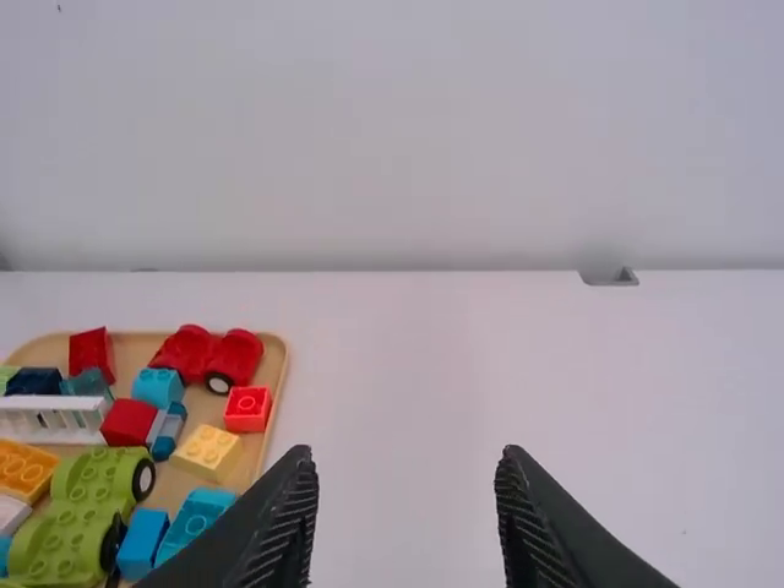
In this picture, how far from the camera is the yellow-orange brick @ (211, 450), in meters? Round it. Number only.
0.36
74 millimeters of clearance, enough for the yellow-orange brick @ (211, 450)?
yes
